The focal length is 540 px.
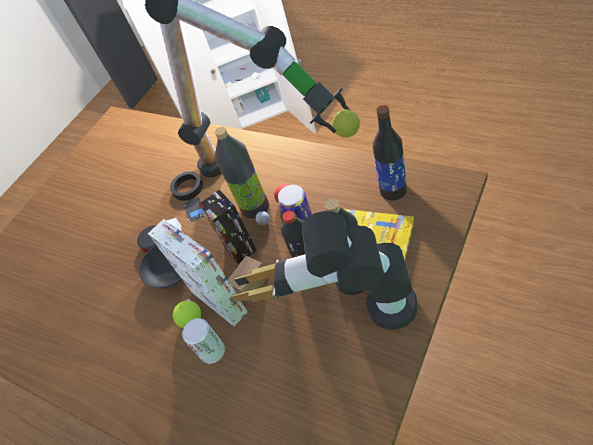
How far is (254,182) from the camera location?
1.482 meters

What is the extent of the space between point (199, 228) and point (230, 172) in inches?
10.15

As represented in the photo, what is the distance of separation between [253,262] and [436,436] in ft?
3.429

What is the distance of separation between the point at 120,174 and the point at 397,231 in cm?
97.6

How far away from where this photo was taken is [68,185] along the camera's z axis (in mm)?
1856

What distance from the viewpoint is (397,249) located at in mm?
1176

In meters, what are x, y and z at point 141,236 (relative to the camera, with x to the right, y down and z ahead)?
(-0.458, 0.042, 1.585)

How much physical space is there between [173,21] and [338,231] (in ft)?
2.158

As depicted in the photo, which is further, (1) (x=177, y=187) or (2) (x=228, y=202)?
(1) (x=177, y=187)

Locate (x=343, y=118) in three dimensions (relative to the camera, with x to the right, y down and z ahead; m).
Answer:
(0.118, -0.263, 1.358)

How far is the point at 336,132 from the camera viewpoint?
4.524ft

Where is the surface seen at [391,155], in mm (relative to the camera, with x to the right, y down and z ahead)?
(239, -169, 1360)

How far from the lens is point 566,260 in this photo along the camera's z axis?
7.284 ft

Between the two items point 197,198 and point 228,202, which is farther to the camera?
point 197,198

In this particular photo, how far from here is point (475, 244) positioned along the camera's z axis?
7.749ft

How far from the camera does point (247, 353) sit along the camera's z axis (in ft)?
4.323

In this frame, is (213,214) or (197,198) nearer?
(213,214)

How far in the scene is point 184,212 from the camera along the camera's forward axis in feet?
5.423

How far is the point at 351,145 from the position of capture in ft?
9.504

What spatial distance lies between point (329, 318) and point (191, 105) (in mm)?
698

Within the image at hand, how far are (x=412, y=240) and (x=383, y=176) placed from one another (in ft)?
0.610
